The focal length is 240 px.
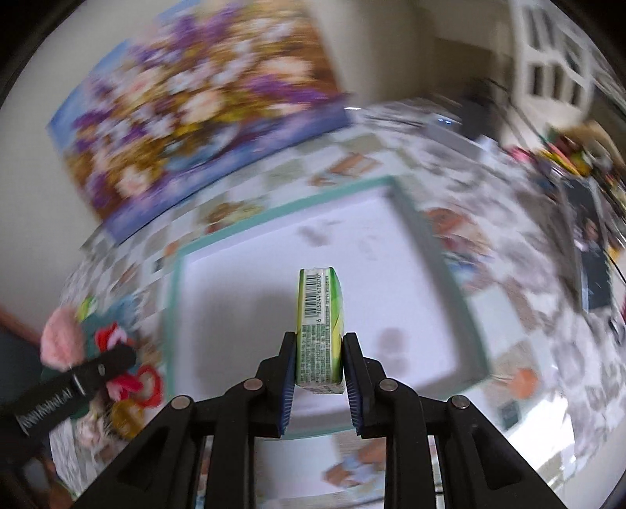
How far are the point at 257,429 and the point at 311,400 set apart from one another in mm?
135

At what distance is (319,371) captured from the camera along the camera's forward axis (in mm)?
102

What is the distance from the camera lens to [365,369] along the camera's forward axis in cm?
8.5

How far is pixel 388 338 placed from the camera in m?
0.194

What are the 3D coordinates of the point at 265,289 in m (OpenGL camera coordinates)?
(-0.055, -0.015, -0.250)

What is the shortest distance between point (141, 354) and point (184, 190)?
0.310 m

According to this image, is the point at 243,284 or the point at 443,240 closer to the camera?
the point at 443,240

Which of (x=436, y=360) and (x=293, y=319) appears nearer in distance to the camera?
(x=436, y=360)

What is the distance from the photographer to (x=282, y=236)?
28.0cm

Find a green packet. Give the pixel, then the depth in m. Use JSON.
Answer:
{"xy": [321, 333], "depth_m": 0.112}

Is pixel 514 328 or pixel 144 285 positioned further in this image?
pixel 144 285

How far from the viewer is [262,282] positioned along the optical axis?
255mm

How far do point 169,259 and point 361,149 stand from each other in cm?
34.5

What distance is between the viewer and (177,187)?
1.275 feet

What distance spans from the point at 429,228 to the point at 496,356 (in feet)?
0.437

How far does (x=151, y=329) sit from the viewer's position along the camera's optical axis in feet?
0.894

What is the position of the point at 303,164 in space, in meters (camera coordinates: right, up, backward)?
(-0.022, 0.173, -0.347)

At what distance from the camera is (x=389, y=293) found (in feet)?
0.699
